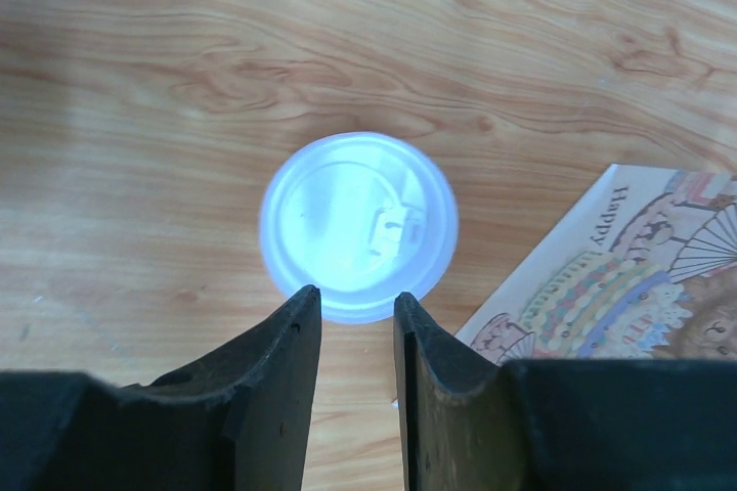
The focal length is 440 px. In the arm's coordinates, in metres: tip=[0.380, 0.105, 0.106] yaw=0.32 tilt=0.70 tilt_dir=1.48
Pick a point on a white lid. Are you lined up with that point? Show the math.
White lid: pixel (357, 210)
Where the gripper would land if lowered straight down: (315, 246)
Offset right in the image ≈ 0.020 m
Offset up in the image ≈ 0.016 m
Image right, in the arm's axes = (cos(yaw), sin(yaw)) = (cos(0.32), sin(0.32)) = (0.949, 0.315)
Image up, in the arm's axes = (-sin(yaw), cos(yaw)) = (-0.315, 0.949)
Move = offset right × image right + offset up × image up = 0.020 × (0.949, 0.315) + 0.016 × (-0.315, 0.949) = (0.014, 0.021) m
Target = tip + move = (0.380, 0.105) + (0.014, 0.021) = (0.394, 0.126) m
Length of the move = √(0.014² + 0.021²) = 0.025 m
Lined up (within 0.02 m)? 0.025 ≥ 0.02, so no
